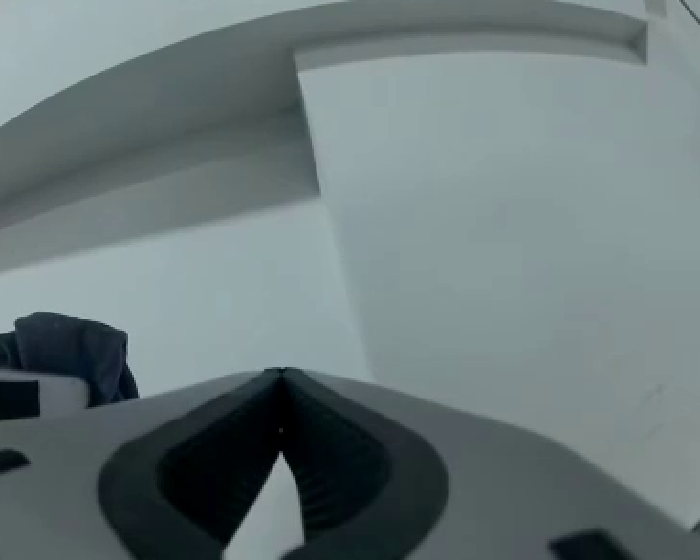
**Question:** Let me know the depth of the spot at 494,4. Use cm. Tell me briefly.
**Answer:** Maybe 25.9cm.

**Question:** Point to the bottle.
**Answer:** I don't see any bottle in this image.

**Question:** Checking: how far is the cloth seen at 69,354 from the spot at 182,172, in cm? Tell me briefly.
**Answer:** ~30.8cm

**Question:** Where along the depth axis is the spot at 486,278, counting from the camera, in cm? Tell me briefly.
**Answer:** Looks like 25.7cm.

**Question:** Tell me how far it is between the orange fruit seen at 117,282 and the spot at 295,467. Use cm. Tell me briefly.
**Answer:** The camera can't see the orange fruit from here.

